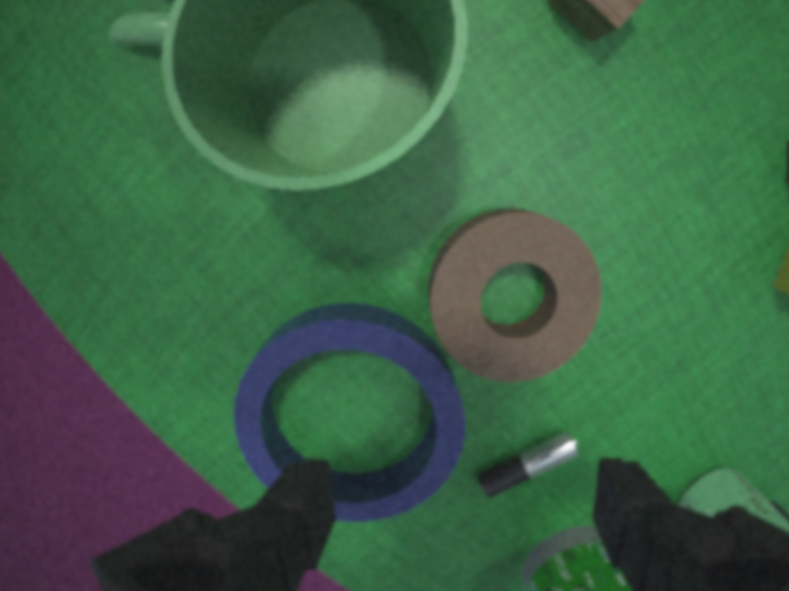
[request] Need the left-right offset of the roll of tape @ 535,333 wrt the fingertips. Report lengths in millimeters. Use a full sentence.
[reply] The arm's lateral step to align the jaws with the roll of tape @ 535,333 is 30 mm right.
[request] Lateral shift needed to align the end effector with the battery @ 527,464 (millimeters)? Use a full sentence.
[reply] For the fingers to line up with the battery @ 527,464, the hand should shift 31 mm right.
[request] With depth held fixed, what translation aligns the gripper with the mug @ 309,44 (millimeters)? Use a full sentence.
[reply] For the TCP to aim directly at the mug @ 309,44, the required in-plane correction is 60 mm left and 137 mm up.
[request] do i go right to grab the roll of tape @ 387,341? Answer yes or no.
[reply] no
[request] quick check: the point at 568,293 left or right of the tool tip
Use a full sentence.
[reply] For alignment with the point at 568,293, the direction of travel is right.
